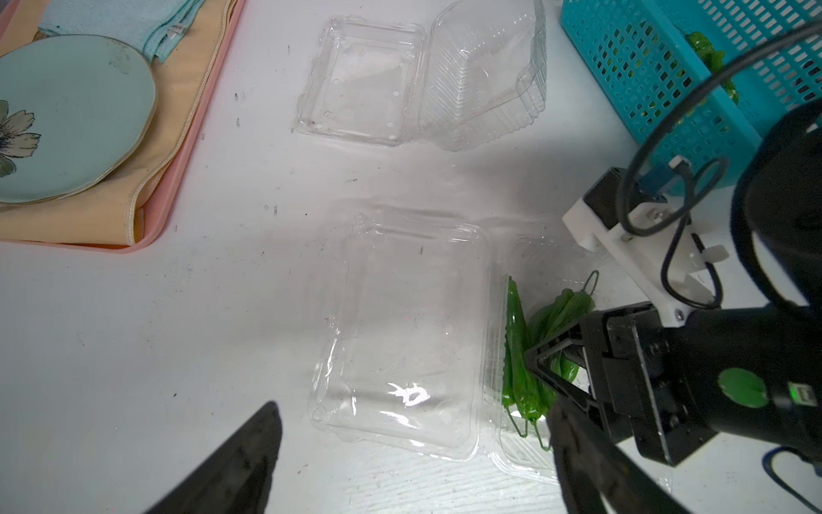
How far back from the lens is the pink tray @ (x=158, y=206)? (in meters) About 0.29m.
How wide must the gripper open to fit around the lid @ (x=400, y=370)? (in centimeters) I'd put it at 15cm.
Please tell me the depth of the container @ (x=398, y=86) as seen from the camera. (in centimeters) Somewhere near 36cm.
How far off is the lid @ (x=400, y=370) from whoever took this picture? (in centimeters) 26cm, roughly.
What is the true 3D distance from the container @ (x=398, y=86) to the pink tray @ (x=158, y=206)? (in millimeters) They're about 288mm apart.
